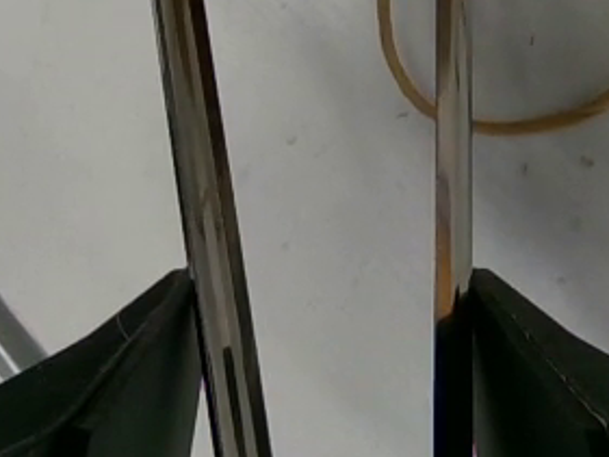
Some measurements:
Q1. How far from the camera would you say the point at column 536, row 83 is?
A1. 21.3 centimeters

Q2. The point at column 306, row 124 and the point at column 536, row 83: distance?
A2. 6.9 centimeters

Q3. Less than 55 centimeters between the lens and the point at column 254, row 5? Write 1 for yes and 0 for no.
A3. 1

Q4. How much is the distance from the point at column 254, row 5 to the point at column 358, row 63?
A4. 3.8 centimeters

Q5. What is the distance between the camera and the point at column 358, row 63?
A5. 23.6 centimeters

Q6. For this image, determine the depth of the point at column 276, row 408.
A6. 27.8 centimeters

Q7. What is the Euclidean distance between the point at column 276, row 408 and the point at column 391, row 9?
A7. 13.1 centimeters

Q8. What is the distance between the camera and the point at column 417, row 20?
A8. 22.5 centimeters

